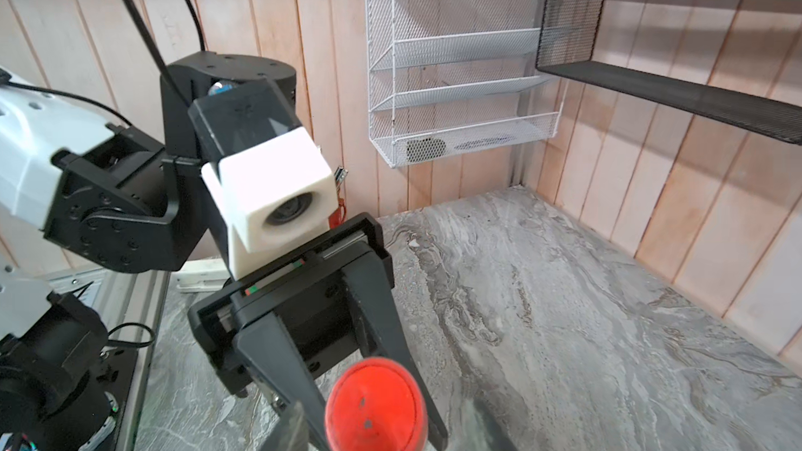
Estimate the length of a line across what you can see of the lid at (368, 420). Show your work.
Actual size: about 3.3 cm
Endpoints: (325, 420), (428, 420)
Apparent size = 428 - 325 = 103 px
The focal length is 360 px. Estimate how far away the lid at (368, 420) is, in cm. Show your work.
Depth = focal length * actual size / apparent size = 360 * 3.3 / 103 = 11.5 cm
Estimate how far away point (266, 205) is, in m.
0.120
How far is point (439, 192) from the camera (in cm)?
82.2
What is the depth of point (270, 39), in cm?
57.8
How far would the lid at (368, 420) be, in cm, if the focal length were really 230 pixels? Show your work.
Depth = focal length * actual size / apparent size = 230 * 3.3 / 103 = 7.4 cm
